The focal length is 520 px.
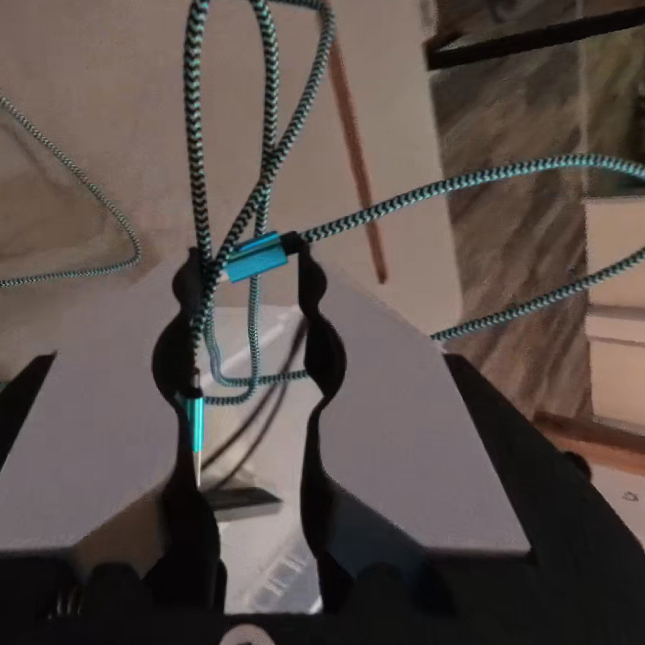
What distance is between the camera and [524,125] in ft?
9.423

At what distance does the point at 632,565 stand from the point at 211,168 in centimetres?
35.5

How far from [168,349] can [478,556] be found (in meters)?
0.060

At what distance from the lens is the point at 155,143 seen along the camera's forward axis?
0.330 metres

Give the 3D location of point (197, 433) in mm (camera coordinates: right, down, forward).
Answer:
(-37, 32, 149)

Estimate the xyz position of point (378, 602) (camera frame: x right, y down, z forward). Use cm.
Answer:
(0.5, 3.1, 6.0)

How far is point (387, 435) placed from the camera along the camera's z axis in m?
0.082

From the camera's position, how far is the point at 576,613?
0.207ft

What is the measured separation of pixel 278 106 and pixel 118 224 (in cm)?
17.8

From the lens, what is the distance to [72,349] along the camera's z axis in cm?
9.1

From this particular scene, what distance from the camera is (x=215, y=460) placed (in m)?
0.413

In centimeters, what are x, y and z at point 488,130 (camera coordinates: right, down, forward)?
(75.1, -91.0, 252.7)

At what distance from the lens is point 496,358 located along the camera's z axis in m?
2.986

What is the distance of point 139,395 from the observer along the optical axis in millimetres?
83

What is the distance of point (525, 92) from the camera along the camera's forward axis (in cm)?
281.0
